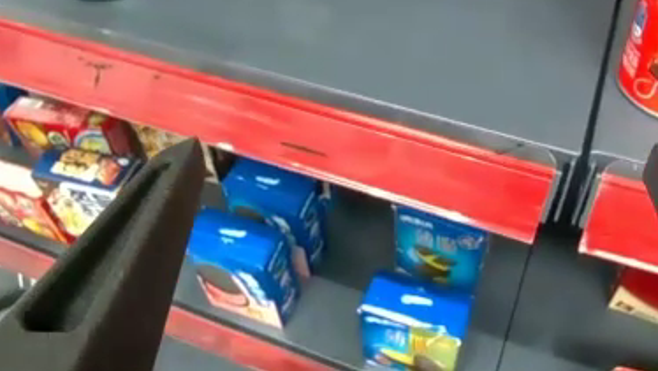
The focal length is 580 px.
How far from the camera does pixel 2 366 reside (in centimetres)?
7.5

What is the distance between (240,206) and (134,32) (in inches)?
10.97

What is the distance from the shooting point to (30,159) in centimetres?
79.6

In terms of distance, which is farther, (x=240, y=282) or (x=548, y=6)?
(x=240, y=282)

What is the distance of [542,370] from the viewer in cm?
58.9

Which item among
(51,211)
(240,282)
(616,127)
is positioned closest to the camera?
(616,127)

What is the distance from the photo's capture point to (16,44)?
0.371 m

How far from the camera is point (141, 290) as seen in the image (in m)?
0.095

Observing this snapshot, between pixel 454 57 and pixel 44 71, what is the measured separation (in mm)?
250

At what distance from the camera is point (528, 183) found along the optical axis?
26.8 cm

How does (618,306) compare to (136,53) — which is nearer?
(136,53)

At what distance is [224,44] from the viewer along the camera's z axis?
340 mm

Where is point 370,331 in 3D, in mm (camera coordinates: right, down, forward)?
(40, 137, 545)

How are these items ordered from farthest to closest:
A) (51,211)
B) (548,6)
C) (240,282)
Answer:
(51,211)
(240,282)
(548,6)

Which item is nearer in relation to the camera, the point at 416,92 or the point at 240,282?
the point at 416,92

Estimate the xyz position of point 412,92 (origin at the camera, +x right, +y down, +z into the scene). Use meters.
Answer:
(0.045, -0.050, 0.306)

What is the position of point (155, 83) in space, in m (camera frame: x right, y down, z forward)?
(-0.098, -0.059, 0.343)

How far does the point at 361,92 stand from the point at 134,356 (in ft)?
0.766

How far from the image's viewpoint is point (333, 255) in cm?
67.6

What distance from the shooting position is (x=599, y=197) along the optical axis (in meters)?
0.256

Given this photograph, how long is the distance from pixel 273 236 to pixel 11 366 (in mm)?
482

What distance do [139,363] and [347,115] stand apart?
0.708 ft

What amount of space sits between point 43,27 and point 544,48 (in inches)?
11.62
